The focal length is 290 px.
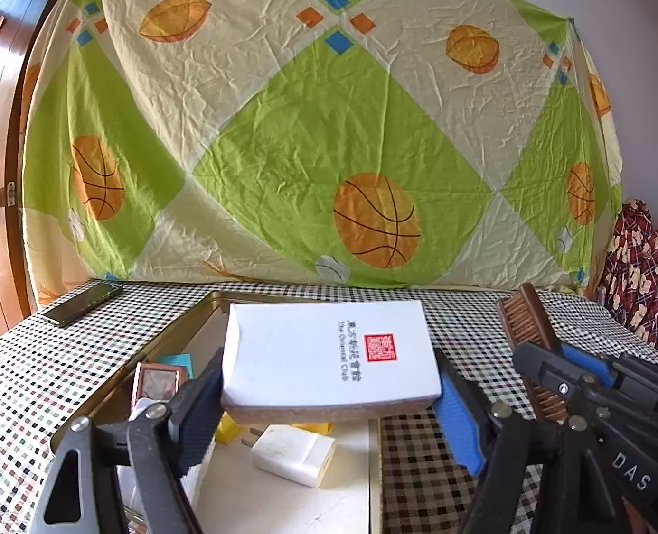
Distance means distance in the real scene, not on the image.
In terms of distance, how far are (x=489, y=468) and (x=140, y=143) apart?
558 mm

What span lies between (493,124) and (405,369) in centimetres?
54.2

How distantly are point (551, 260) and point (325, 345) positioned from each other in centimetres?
67.2

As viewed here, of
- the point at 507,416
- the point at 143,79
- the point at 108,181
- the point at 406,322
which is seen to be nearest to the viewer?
the point at 507,416

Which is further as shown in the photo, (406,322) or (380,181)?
(380,181)

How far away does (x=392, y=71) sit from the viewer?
396 millimetres

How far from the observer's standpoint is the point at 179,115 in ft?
1.230

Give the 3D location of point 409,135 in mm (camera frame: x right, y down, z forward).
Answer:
(133, -217, 430)

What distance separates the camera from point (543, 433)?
59 mm

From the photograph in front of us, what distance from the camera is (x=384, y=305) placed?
10.9 centimetres

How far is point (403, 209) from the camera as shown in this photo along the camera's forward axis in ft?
1.522

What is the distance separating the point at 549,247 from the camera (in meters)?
0.518

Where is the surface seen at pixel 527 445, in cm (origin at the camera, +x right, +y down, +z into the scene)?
(5.3, 4.6, 5.2)

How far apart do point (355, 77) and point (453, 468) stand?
51.3cm

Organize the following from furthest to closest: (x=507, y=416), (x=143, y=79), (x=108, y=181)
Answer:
(x=108, y=181) > (x=143, y=79) > (x=507, y=416)

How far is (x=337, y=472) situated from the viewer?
0.524 ft

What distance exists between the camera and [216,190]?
1.418ft

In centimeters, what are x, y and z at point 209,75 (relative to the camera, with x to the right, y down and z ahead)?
(-18.9, -30.8, 36.0)

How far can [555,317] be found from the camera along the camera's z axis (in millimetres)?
425

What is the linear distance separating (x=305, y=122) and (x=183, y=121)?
0.199 metres

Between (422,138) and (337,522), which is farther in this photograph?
(422,138)

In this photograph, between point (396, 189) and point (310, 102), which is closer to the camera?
point (310, 102)

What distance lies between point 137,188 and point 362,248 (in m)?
0.402
